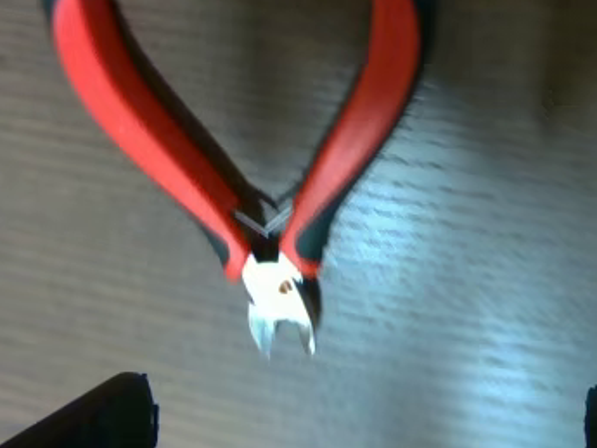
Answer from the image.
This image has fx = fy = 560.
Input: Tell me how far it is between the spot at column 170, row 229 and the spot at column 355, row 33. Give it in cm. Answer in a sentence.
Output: As the crow flies, the spot at column 170, row 229 to the spot at column 355, row 33 is 7 cm.
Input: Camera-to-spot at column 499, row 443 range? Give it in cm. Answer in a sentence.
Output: The image puts the spot at column 499, row 443 at a depth of 16 cm.
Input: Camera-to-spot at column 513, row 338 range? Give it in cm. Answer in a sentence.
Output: Measured from the camera, the spot at column 513, row 338 is 14 cm away.
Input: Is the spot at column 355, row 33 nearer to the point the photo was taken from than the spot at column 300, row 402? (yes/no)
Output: yes
